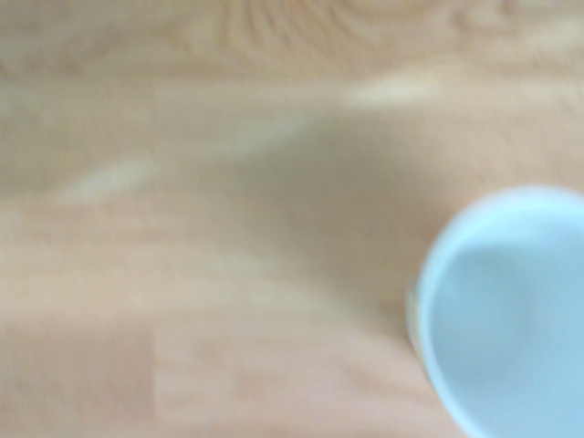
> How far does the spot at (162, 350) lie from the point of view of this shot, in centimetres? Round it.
Roughly 26 centimetres.
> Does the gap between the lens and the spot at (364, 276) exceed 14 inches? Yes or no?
no
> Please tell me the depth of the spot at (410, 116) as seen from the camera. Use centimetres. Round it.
26 centimetres from the camera.
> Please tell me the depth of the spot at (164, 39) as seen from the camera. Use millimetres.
The depth is 263 millimetres.
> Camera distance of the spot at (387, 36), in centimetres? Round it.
26 centimetres or so.
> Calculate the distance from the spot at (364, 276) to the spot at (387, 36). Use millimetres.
I'd say 115 millimetres.
